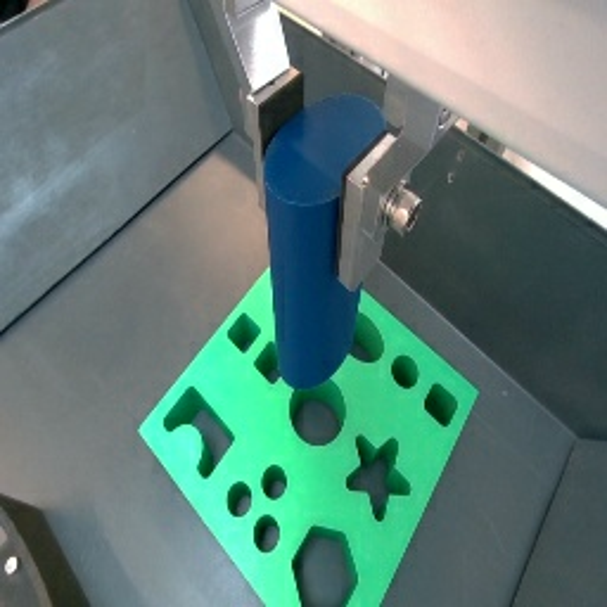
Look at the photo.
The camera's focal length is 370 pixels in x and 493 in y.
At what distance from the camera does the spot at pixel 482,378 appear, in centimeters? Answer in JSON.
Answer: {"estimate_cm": 41.3}
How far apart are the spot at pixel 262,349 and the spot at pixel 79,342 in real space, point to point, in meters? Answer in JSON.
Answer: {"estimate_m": 0.227}
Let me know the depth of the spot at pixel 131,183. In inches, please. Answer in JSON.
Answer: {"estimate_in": 19.3}
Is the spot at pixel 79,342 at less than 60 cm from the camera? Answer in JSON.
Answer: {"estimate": true}
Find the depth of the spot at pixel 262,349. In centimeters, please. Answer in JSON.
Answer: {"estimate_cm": 37.1}
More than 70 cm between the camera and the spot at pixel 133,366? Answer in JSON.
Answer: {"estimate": false}
